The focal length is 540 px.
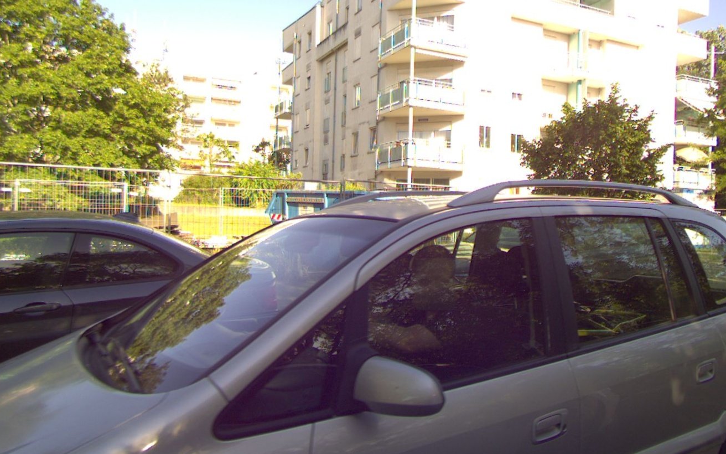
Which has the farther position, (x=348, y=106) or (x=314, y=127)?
(x=314, y=127)

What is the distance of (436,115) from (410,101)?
2715 mm

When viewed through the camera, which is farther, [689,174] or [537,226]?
[689,174]

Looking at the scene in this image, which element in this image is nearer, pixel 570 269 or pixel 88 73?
pixel 570 269

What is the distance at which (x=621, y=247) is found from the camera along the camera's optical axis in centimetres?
236

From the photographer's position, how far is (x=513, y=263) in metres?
2.46

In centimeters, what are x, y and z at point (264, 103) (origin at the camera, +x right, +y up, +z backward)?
(-1411, 1705, -7797)

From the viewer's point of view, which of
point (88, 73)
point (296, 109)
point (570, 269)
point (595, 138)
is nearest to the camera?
point (570, 269)

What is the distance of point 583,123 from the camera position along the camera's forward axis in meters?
16.6

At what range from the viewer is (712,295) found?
8.79 feet

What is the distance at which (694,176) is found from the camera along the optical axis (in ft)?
115

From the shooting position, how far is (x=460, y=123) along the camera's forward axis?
2758 cm

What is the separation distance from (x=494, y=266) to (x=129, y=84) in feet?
77.3

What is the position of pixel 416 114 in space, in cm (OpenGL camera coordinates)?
(281, 566, -2835)

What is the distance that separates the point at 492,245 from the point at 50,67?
79.7 feet

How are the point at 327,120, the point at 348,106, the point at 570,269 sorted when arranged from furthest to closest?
the point at 327,120, the point at 348,106, the point at 570,269

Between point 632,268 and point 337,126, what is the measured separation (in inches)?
1338

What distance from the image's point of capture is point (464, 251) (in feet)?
6.49

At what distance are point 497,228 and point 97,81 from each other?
22836mm

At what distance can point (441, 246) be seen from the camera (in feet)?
7.61

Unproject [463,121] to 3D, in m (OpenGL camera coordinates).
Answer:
(5.17, 5.15, -27.65)

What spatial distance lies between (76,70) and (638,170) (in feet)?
68.6

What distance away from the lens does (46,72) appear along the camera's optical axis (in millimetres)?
20690
